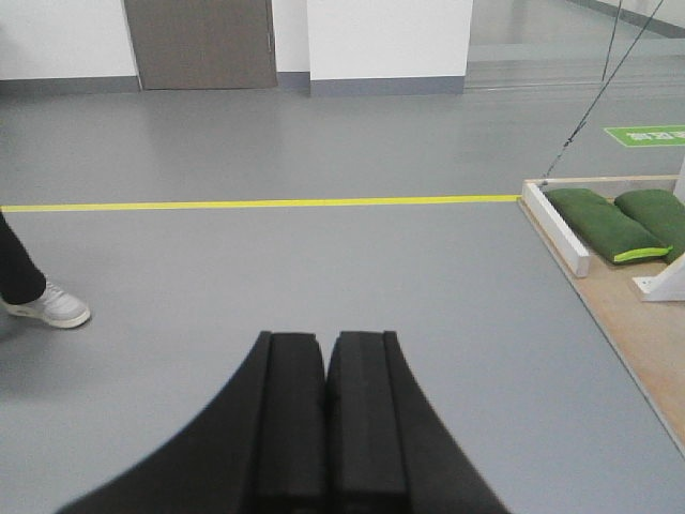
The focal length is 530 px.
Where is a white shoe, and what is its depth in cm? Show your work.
Position in the image: (60, 310)
Opposite edges: (43, 320), (53, 285)
Apparent size = sqrt((53 - 43)^2 + (320 - 285)^2) = 36 px
Actual size: about 10.1 cm
Distance = focal length * actual size / apparent size = 530 * 10.1 / 36 = 148.7 cm
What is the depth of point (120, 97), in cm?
342.9
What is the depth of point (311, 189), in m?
2.197
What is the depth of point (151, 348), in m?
1.407
